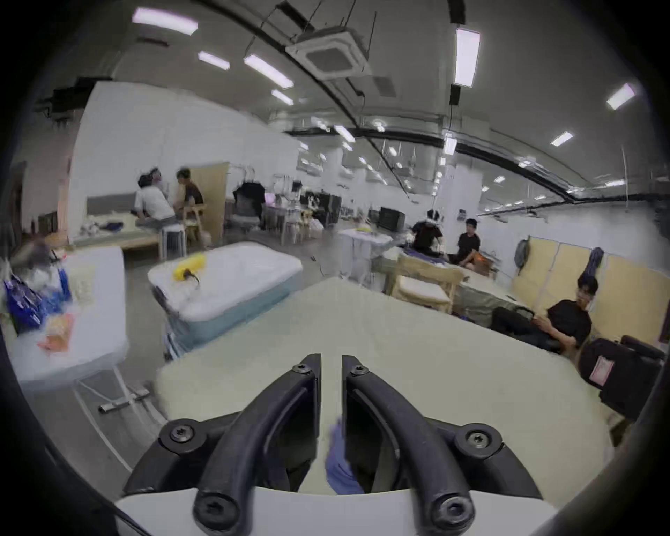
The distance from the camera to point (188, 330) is 1.5 ft.
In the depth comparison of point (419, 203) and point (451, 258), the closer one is point (451, 258).
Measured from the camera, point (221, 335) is 1.9 ft away.
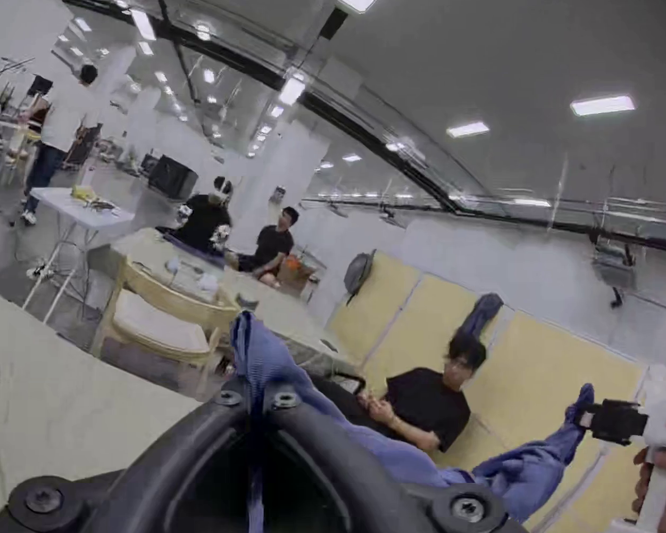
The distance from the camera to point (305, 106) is 18.6 ft.
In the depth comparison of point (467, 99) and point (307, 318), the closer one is point (307, 318).
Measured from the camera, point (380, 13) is 13.2 ft away.
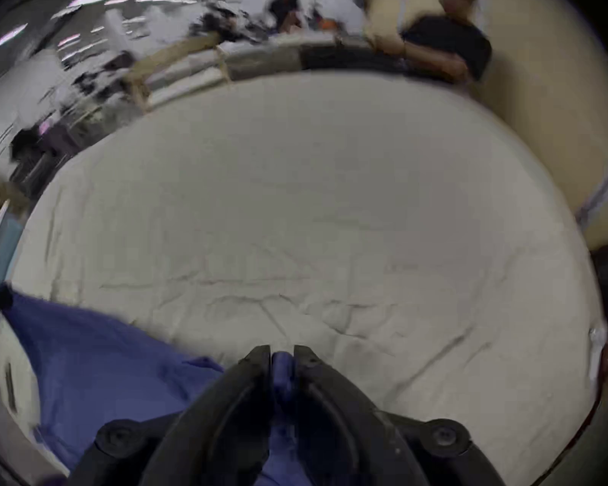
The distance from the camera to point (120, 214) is 1.0 ft.
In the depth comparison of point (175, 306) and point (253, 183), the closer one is point (175, 306).
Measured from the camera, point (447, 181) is 1.0 ft away.
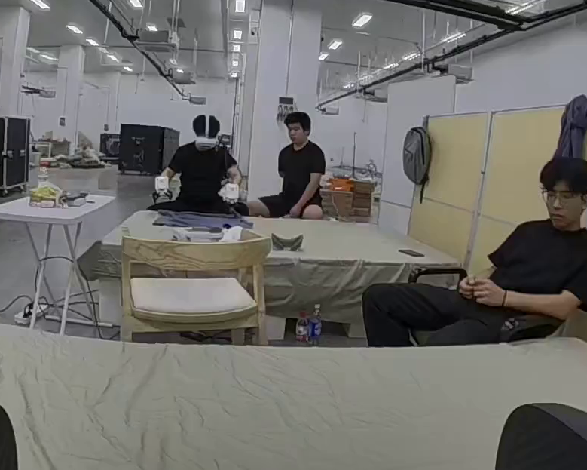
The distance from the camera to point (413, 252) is 8.2 ft.
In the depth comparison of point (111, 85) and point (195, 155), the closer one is point (195, 155).
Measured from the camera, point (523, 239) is 5.3 ft away.
